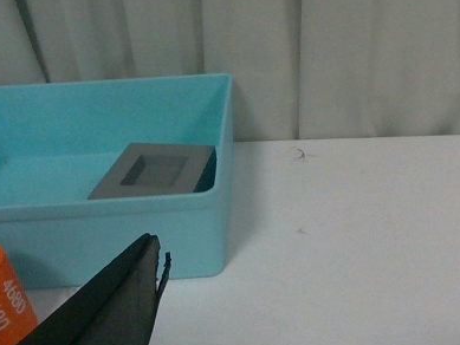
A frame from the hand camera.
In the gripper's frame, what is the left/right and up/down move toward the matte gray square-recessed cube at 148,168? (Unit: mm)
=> 149mm to the left and 190mm down
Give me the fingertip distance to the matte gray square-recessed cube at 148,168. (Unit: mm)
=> approximately 386mm
